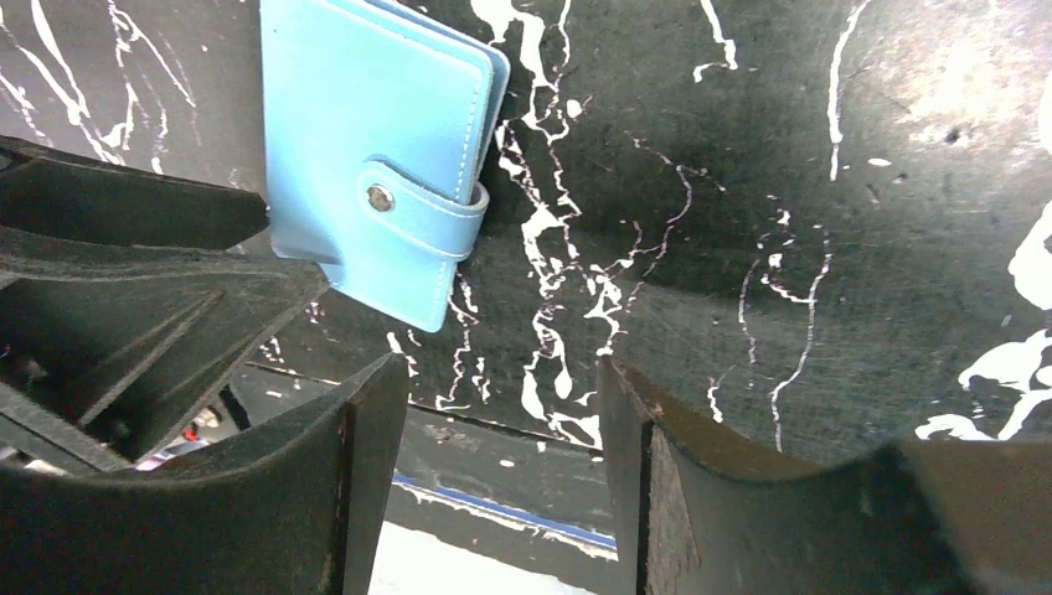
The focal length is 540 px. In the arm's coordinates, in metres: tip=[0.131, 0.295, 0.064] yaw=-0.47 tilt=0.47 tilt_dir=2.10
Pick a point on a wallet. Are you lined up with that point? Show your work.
Wallet: at (385, 86)
Spot straight below the gripper: (560, 273)
Offset right in the picture ≈ -0.047 m
Offset up in the picture ≈ 0.064 m
Picture right, in the arm's axes = (cos(yaw), sin(yaw)) = (cos(-0.47), sin(-0.47)) = (0.892, -0.453)
Picture up, in the arm's axes = (-sin(yaw), cos(yaw)) = (0.453, 0.892)
Move = offset right × picture right + offset up × picture up = -0.047 × (0.892, -0.453) + 0.064 × (0.453, 0.892) = (-0.013, 0.078) m
New position = tip + move = (0.131, 0.295) + (-0.013, 0.078) = (0.118, 0.373) m
Length of the move = √((-0.013)² + 0.078²) = 0.079 m
Lined up (within 0.02 m)? 0.079 ≥ 0.02, so no
